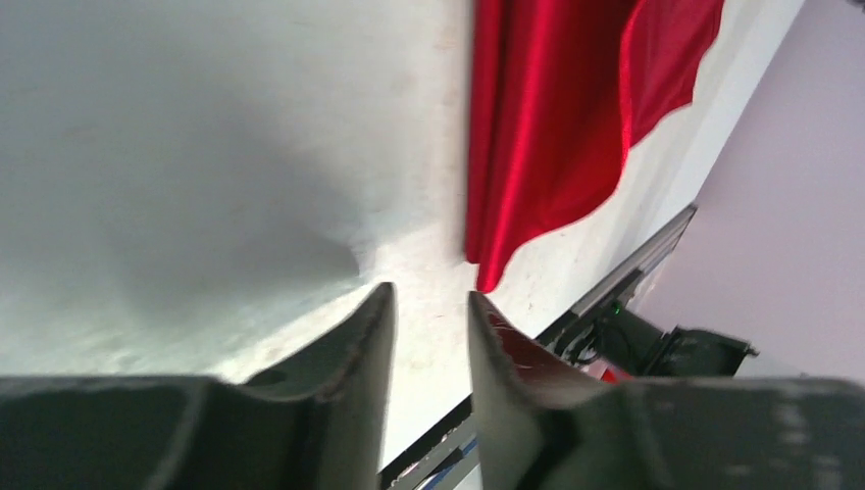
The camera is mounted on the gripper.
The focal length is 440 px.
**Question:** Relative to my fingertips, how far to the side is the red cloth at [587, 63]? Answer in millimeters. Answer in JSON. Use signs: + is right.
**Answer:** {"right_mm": 61}

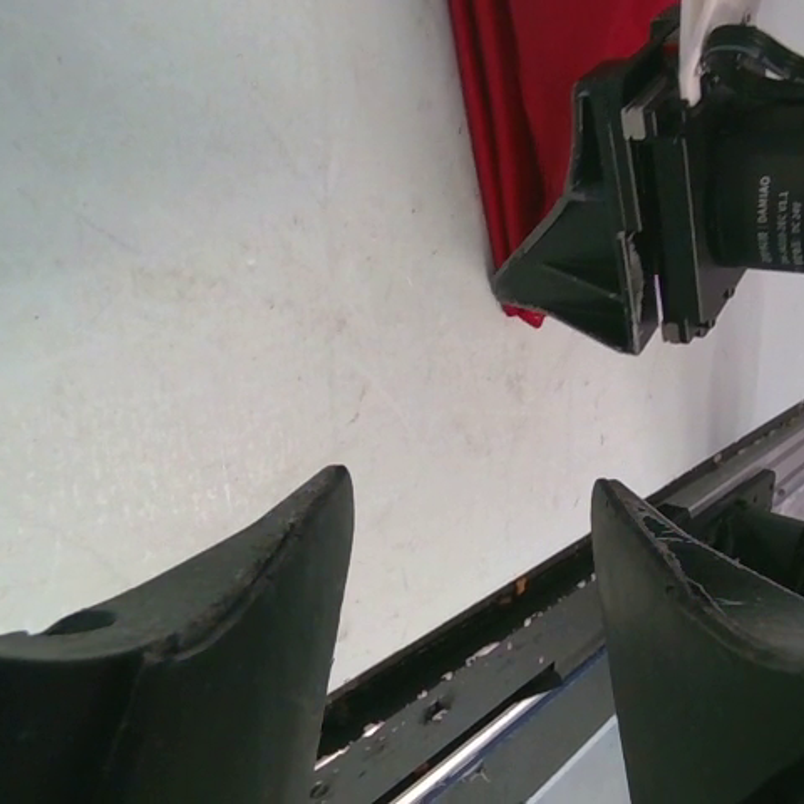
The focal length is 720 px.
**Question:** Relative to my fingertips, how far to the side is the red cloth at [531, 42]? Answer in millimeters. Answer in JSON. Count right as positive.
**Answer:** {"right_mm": 24}

